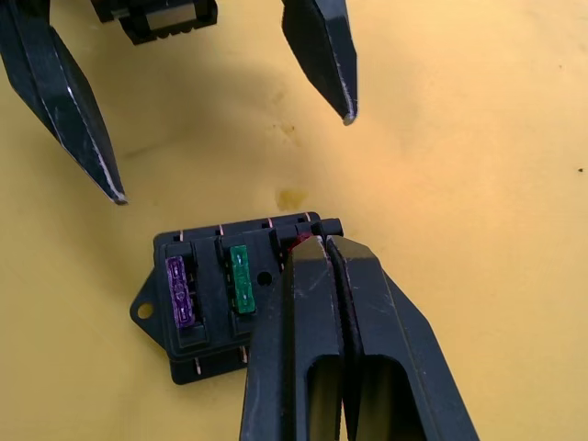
distance from camera to pixel <152, 312>? -> 12.9 centimetres.
Please identify which of pixel <168, 245> and pixel <210, 108> is nearest the camera. -> Pixel <168, 245>.
Estimate the distance between the camera and pixel <254, 75>. -> 17.7 centimetres.
Would pixel <321, 168> be more than 7 centimetres from the camera in this shot? (Y/N) -> Y.
How far away does pixel <179, 218> sit from the point where this was shot? -> 14.5 centimetres.
